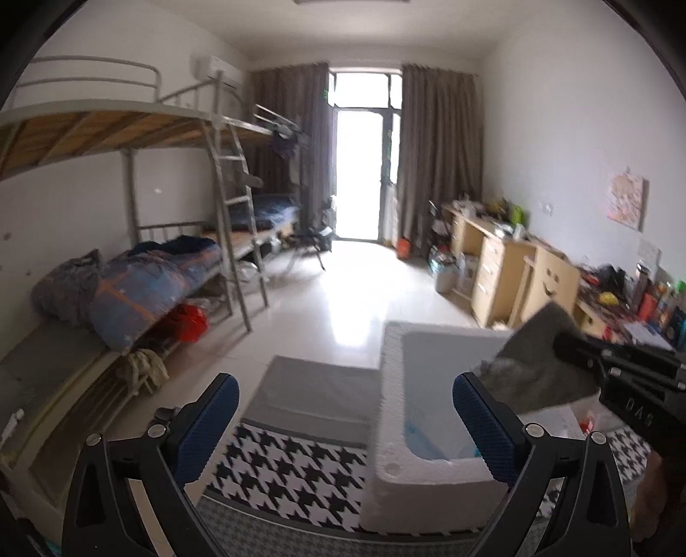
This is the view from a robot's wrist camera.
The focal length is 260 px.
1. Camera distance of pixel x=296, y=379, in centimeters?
40.7 cm.
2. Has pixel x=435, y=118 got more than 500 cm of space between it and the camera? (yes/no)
No.
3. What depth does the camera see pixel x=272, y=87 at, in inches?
108.1 in.
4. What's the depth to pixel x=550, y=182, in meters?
1.496 m.
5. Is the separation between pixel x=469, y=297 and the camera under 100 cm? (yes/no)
No.
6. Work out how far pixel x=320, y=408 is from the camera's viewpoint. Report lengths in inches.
14.0 in.
